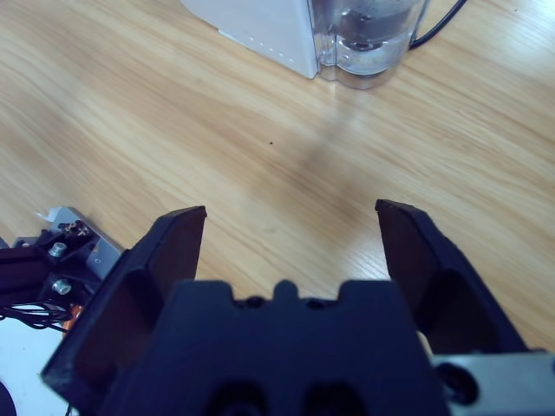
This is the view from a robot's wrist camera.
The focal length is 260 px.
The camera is 0.259 metres above the table.
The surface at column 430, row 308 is 0.170 metres above the table.
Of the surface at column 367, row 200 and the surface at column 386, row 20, the surface at column 386, row 20 is higher.
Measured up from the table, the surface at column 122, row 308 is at 0.200 metres.
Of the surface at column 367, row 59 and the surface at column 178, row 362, the surface at column 178, row 362 is higher.
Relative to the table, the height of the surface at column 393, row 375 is 0.213 metres.
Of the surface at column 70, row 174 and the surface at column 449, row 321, the surface at column 70, row 174 is lower.
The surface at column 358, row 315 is 0.205 metres above the table.
